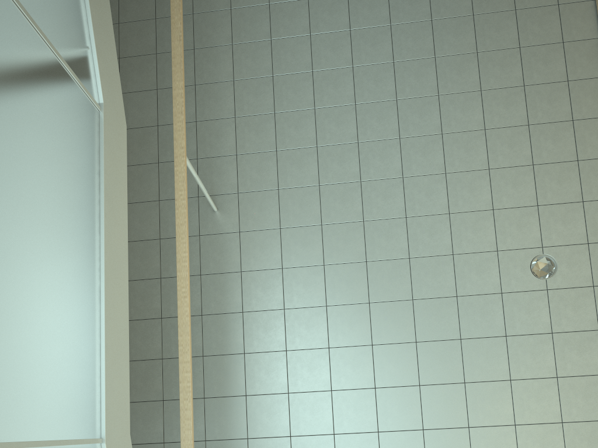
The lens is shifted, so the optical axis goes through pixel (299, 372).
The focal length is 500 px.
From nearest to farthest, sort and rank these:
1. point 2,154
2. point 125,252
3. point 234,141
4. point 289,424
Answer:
point 2,154 < point 125,252 < point 289,424 < point 234,141

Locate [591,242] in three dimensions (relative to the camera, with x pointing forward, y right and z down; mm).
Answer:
(3632, 2144, -953)

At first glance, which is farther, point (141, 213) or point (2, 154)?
point (141, 213)

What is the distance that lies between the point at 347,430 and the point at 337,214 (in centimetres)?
166

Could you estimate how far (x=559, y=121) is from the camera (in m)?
3.76

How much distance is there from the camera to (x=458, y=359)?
3.63 metres

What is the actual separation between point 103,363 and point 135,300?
1.90 metres

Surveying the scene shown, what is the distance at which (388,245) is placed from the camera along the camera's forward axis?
377cm

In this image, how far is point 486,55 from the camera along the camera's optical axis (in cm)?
387

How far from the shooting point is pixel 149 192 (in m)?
4.01

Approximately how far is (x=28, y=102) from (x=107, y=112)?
25.5 inches

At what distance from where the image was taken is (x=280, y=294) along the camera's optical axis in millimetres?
3810

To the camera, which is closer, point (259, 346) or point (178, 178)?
point (178, 178)

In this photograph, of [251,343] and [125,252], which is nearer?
[125,252]

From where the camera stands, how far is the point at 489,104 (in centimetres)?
382

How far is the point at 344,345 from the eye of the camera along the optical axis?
3719 millimetres

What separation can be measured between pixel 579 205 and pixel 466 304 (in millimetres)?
1115

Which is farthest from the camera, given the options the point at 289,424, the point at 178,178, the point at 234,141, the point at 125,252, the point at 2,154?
the point at 234,141

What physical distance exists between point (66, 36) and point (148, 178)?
2.01 m

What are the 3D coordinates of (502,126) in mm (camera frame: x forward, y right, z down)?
(3792, 1555, -1878)

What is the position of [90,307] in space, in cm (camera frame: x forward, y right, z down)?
(209, -88, -27)

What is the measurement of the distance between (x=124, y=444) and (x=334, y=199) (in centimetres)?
253

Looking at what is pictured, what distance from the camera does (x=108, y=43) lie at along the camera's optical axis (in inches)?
93.8
